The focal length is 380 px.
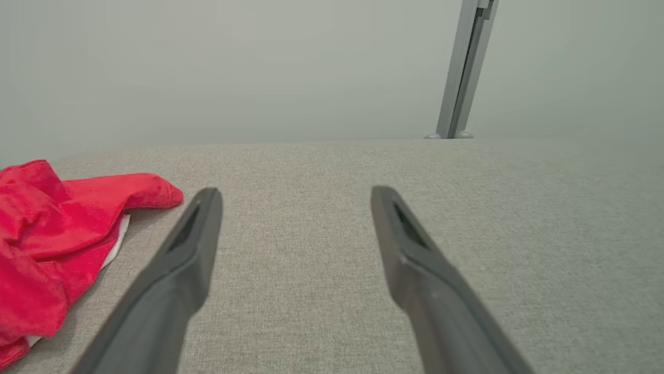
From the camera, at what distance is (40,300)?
0.715 feet

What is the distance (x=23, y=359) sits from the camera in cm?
21.7

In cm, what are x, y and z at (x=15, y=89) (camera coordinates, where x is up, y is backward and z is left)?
(19.1, -67.5, 62.0)

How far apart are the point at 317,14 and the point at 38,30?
506mm

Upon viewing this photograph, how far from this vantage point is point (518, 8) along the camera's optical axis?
2.268 ft

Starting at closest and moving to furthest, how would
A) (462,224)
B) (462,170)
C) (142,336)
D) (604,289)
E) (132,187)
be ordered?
(142,336) < (604,289) < (132,187) < (462,224) < (462,170)

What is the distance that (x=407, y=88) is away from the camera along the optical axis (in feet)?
2.469

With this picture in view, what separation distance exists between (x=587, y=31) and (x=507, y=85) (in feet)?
0.552

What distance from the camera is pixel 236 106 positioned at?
0.739 m

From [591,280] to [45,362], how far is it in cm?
37.4

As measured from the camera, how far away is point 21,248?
0.798 feet

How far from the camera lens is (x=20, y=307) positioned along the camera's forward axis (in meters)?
0.209

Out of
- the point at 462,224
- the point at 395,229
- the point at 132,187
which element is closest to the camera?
the point at 395,229

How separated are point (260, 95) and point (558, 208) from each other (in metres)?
0.550

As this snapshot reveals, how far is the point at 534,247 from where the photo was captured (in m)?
0.314

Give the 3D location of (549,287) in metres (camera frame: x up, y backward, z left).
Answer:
(-0.071, -0.279, -0.155)

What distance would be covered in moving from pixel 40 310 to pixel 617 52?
0.972 m

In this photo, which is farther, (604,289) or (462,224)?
(462,224)

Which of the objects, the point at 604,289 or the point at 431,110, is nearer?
the point at 604,289

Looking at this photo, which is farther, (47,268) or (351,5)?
(351,5)

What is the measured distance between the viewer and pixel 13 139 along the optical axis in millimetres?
733

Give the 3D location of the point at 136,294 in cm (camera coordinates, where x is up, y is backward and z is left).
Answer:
(-2.0, -6.8, 3.7)

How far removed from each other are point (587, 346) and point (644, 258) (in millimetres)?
117
